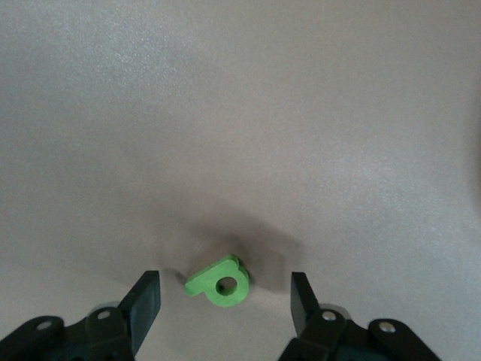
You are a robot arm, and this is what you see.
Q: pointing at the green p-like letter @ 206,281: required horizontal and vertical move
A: left 0.009 m, up 0.013 m
